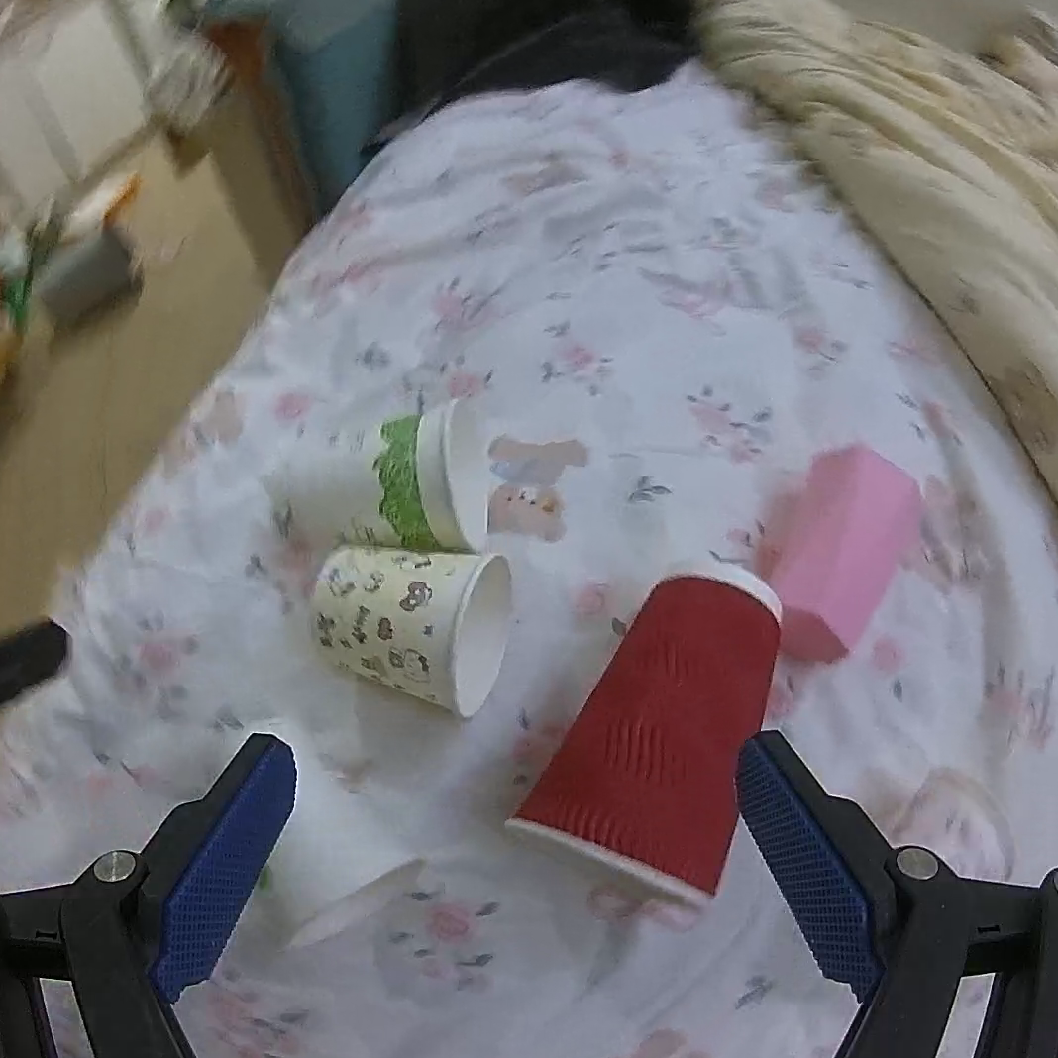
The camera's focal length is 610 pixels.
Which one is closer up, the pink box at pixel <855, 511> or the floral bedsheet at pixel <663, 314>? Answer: the pink box
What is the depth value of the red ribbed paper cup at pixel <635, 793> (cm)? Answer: 19.0 cm
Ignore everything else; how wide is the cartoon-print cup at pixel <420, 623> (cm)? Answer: 5.7 cm
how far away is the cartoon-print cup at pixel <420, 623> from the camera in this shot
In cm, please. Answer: 22.9 cm
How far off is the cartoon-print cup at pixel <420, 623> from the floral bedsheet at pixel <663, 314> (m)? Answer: 0.268 m
